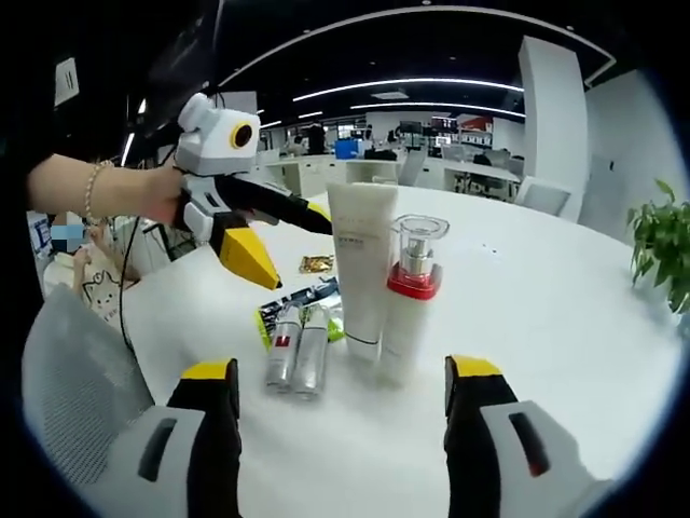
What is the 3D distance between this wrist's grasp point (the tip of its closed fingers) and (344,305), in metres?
0.099

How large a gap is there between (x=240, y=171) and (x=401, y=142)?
19.642 ft

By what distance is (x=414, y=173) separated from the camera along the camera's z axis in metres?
1.930

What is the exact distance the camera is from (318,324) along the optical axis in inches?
10.29

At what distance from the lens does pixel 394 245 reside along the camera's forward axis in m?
0.174

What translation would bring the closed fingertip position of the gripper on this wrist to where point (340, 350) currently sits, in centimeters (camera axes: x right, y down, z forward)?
(-1.4, 5.4, 13.5)

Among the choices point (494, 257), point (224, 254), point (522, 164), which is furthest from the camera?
point (522, 164)

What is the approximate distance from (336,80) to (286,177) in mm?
2898

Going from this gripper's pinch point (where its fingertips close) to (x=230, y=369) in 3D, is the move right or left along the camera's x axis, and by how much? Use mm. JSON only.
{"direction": "left", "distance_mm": 63}

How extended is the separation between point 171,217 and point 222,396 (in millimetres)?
197

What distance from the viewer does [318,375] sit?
0.669 feet

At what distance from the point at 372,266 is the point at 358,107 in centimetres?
646.4

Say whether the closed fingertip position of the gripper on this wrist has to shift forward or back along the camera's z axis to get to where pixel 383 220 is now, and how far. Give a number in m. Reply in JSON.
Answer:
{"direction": "forward", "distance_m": 0.039}

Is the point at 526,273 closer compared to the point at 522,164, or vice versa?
the point at 526,273

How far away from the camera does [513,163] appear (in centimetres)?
271.4

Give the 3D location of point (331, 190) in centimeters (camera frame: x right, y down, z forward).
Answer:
(-0.9, -5.7, 18.0)

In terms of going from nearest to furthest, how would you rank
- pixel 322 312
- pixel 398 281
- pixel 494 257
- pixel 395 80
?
pixel 398 281, pixel 322 312, pixel 494 257, pixel 395 80

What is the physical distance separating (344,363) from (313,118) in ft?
20.830

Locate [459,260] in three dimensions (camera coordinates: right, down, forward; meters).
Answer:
(0.241, 0.001, 0.425)

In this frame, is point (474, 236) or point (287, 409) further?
point (474, 236)

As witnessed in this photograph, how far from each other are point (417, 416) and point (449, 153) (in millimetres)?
3879

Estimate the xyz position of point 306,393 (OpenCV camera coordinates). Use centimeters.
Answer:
(-3.4, 12.9, 19.2)

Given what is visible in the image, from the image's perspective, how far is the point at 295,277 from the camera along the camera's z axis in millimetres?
413

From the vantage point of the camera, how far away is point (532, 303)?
0.929 feet

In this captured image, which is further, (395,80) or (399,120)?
(399,120)

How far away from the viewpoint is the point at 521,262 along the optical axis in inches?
15.53

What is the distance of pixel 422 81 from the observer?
3.646 metres
